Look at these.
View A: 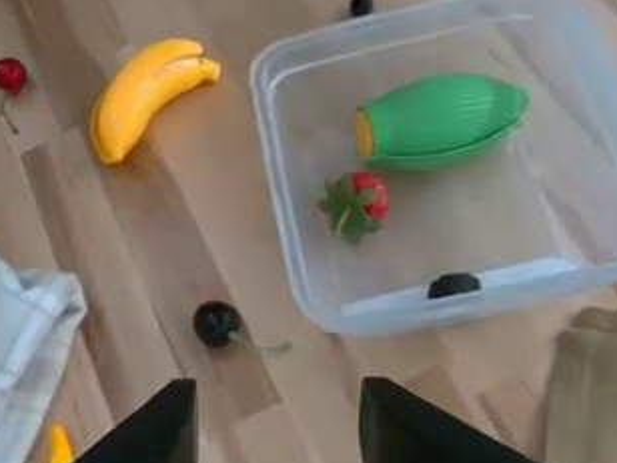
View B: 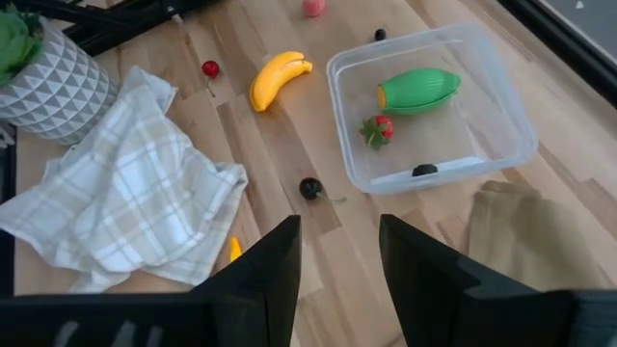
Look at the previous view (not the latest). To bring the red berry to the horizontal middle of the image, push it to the right.
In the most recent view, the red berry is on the left.
